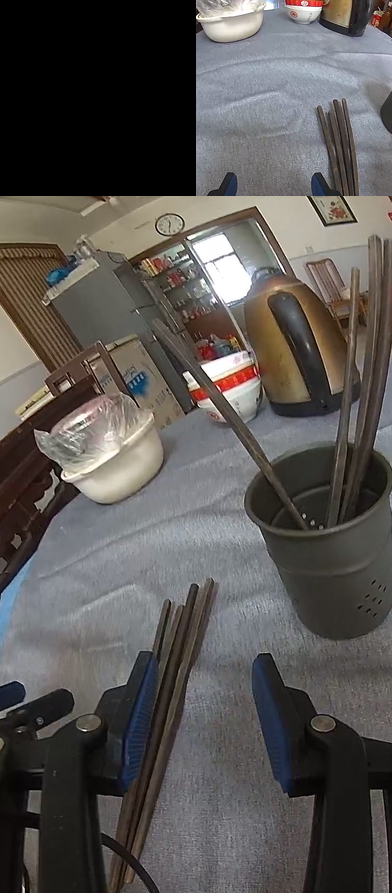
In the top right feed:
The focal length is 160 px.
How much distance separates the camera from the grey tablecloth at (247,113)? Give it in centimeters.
21.6
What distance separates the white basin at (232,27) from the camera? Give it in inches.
12.9
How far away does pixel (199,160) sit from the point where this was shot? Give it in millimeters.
158
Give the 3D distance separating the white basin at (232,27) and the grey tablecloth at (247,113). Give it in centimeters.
23.4
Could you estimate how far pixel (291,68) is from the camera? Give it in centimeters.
29.4
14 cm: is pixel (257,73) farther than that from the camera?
Yep
